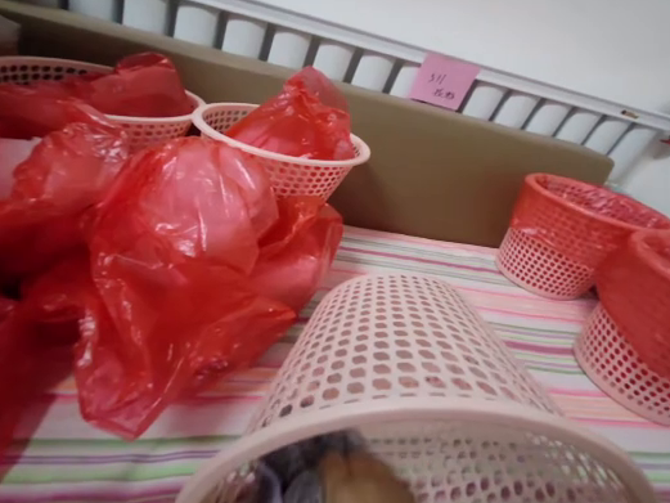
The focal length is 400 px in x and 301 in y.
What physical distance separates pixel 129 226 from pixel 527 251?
27.88 inches

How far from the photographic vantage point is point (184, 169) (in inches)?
16.45

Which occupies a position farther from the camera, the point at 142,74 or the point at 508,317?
the point at 508,317

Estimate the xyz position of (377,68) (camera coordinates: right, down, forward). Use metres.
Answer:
(0.098, -0.577, 0.871)

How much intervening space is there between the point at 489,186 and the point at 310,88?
530 millimetres

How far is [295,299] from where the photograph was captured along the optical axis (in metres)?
0.545

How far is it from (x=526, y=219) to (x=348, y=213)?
15.61 inches

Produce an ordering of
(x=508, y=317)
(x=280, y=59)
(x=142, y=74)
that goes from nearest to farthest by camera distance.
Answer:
(x=142, y=74), (x=508, y=317), (x=280, y=59)

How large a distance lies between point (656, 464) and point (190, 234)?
0.685 metres

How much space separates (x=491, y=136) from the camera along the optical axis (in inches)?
32.86

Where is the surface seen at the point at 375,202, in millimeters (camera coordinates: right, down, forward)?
(94, -149, 917)

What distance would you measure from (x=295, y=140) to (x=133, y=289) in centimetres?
34.8

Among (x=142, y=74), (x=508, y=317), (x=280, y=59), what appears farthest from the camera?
(x=280, y=59)

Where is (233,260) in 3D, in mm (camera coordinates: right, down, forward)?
(-95, 8, 409)

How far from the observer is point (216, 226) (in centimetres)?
39.6

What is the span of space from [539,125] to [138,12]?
1024 mm

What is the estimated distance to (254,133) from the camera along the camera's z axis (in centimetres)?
59.0

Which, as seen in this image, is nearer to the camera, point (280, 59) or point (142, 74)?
point (142, 74)

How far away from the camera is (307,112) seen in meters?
0.516

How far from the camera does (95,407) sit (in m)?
0.356

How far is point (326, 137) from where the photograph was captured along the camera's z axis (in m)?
0.555

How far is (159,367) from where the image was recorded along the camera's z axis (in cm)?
39.8
